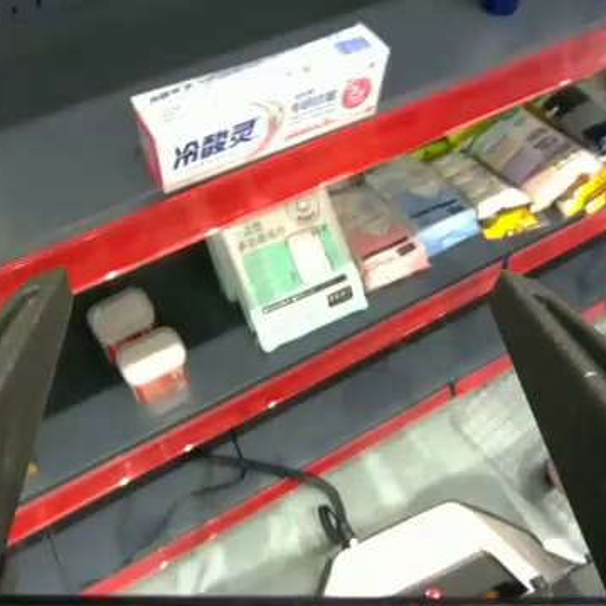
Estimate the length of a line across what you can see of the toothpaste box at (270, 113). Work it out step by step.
Real span ≈ 6.7 cm
Endpoints: (253, 61), (283, 150)
Span in the image = sqrt((283 - 253)^2 + (150 - 61)^2) = 94 px
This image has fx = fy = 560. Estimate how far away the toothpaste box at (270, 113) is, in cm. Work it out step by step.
Distance from the camera = focal length * real span / span in the image = 560 * 6.7 / 94 = 39.9 cm
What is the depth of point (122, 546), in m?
1.002
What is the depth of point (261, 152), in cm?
42.0
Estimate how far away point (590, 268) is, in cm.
138.3
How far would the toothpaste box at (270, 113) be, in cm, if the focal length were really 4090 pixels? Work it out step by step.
Distance from the camera = focal length * real span / span in the image = 4090 * 6.7 / 94 = 291.5 cm
